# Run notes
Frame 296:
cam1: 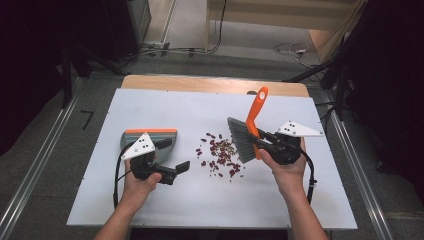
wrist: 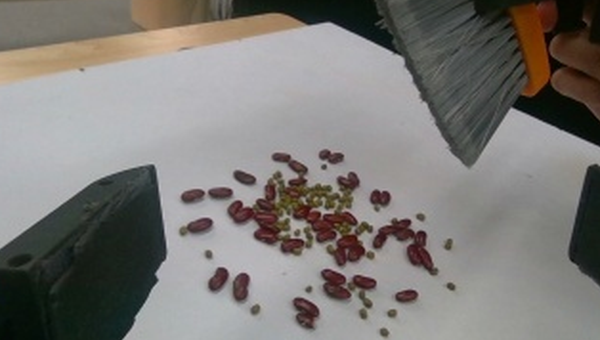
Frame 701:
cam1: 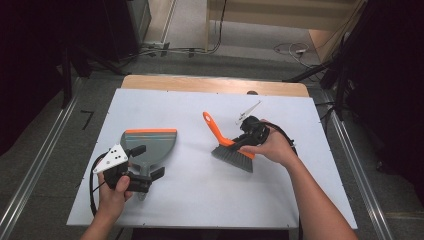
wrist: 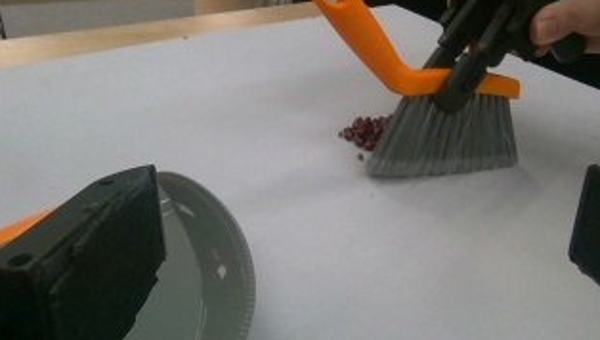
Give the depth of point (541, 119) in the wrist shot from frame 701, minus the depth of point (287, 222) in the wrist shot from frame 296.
145 mm

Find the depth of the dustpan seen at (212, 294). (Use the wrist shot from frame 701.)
about 195 mm

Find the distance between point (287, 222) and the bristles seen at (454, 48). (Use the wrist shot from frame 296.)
about 149 mm

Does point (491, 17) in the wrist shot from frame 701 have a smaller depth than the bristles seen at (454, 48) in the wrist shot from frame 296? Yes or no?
no

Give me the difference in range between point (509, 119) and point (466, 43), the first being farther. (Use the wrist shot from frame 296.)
about 284 mm

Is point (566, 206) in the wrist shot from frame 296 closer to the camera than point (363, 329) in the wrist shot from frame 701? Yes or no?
no

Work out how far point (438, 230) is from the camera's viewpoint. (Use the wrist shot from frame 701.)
about 267 mm

